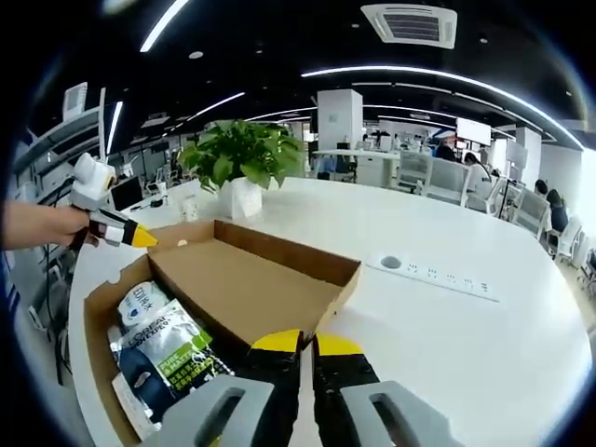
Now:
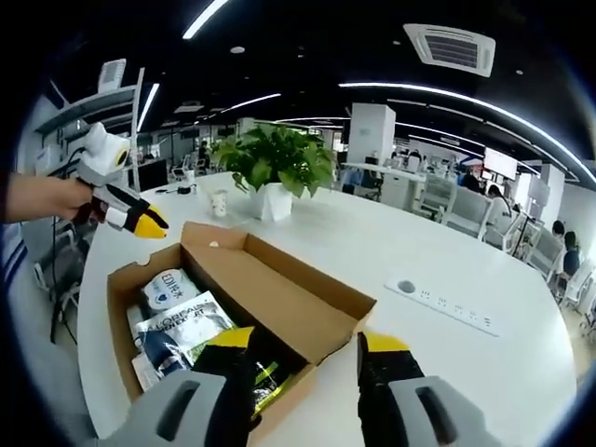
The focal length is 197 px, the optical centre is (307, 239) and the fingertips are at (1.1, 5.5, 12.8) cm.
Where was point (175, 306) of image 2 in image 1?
[145, 319]
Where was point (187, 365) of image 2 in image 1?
[159, 380]
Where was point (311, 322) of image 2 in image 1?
[291, 300]
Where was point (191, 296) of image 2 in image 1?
[160, 306]
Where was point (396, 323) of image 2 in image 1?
[383, 302]
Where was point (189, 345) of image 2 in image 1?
[160, 358]
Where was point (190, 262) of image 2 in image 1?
[157, 270]
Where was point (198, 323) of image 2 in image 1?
[167, 333]
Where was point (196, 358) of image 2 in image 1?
[167, 371]
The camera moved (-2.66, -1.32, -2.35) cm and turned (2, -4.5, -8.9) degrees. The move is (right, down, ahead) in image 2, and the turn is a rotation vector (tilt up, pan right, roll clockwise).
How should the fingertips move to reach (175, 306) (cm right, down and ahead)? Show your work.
In image 1: (145, 319)
Lens distortion: too large to triangulate
Estimated depth ≈ 19.4 cm
Right of the camera ≈ -16.3 cm
Down from the camera ≈ 8.3 cm
From the fingertips = (right, down, depth) - fingertips = (-16.3, 8.3, 19.4) - (1.1, 5.5, 12.8) = (-17.4, 2.8, 6.6) cm
If I closed now, would that point be between the fingertips? no
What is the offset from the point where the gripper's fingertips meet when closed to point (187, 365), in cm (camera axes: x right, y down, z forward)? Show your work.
In image 1: (159, 380)
Lens distortion: too large to triangulate
Estimated depth ≈ 13.3 cm
Right of the camera ≈ -11.4 cm
Down from the camera ≈ 12.0 cm
From the fingertips = (right, down, depth) - fingertips = (-11.4, 12.0, 13.3) - (1.1, 5.5, 12.8) = (-12.5, 6.5, 0.5) cm
If I closed now, would that point be between the fingertips? no
